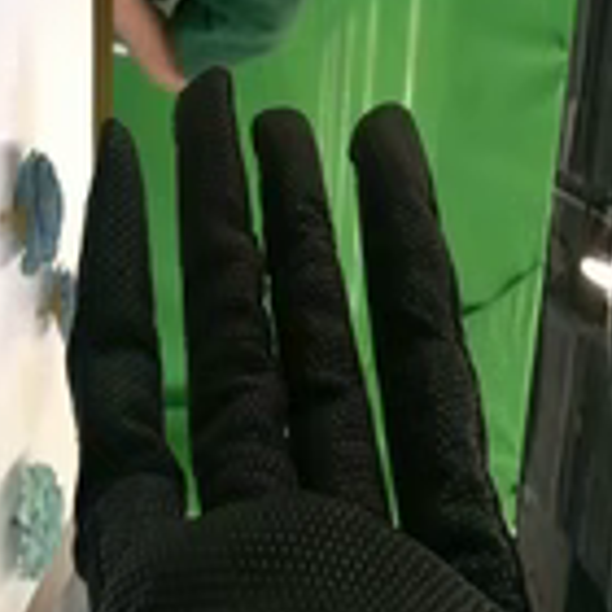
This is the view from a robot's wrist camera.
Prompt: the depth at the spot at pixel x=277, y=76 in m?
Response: 1.39

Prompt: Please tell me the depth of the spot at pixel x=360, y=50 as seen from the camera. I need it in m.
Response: 1.39

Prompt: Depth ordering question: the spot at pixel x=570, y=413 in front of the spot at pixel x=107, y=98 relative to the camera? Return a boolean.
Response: False

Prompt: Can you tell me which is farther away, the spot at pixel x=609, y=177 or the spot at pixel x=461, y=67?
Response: spot at pixel x=609, y=177

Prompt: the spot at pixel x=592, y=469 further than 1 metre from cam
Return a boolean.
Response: True

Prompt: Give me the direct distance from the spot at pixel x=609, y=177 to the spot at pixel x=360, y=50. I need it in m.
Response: 1.98

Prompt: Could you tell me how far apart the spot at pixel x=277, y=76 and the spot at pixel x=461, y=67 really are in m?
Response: 0.53

